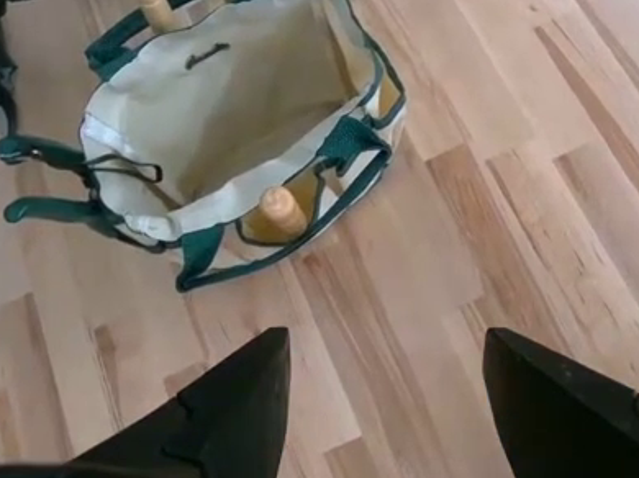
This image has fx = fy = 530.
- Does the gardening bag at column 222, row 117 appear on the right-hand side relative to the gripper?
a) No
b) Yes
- a
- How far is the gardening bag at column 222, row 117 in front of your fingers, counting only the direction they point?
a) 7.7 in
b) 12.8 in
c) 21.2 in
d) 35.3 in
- b
